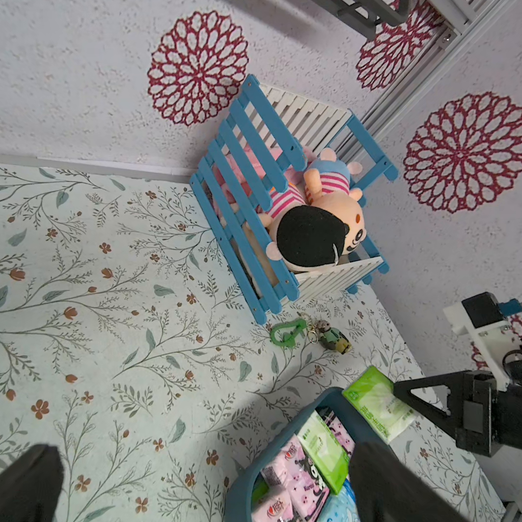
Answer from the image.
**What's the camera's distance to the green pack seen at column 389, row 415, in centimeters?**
Depth: 41.2 cm.

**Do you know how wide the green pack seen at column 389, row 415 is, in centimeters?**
Close to 4.8 cm.

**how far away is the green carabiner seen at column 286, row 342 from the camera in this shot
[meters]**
Maybe 0.536 m.

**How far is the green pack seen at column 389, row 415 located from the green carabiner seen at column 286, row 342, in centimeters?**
Just about 17.4 cm.

